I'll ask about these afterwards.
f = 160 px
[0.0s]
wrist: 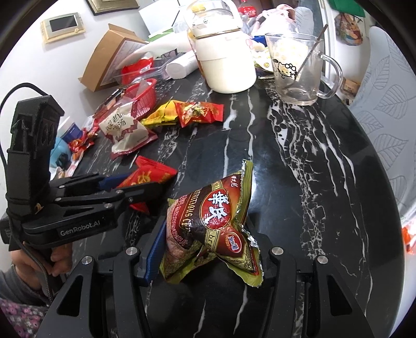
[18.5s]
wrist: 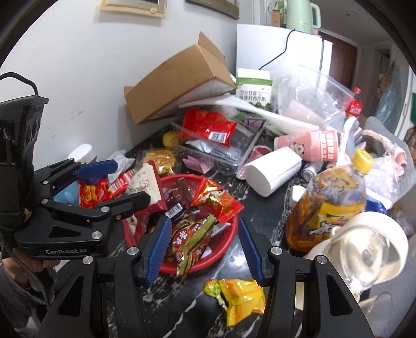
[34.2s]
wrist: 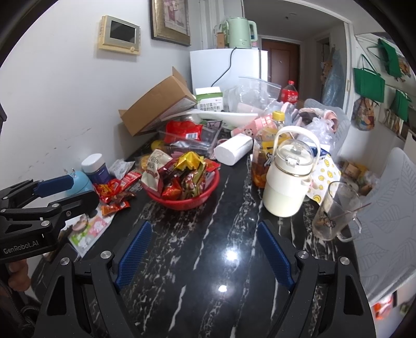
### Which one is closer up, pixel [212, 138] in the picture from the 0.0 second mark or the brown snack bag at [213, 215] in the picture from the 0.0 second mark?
Should be the brown snack bag at [213, 215] in the picture from the 0.0 second mark.

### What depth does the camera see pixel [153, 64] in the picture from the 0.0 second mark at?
It's about 17.2 inches away.

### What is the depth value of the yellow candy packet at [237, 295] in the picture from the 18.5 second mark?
Estimated at 6.7 inches.

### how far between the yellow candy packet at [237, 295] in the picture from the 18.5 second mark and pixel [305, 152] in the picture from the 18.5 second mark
Straight line: 13.6 inches.

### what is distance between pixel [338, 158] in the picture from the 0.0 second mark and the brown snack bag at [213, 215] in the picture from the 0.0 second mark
About 6.2 inches apart.

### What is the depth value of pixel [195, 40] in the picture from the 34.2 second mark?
40.1 inches or so.

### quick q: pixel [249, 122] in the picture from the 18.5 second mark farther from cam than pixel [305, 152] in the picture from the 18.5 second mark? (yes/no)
Yes

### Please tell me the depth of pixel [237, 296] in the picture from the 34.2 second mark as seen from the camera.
Depth: 8.1 inches.

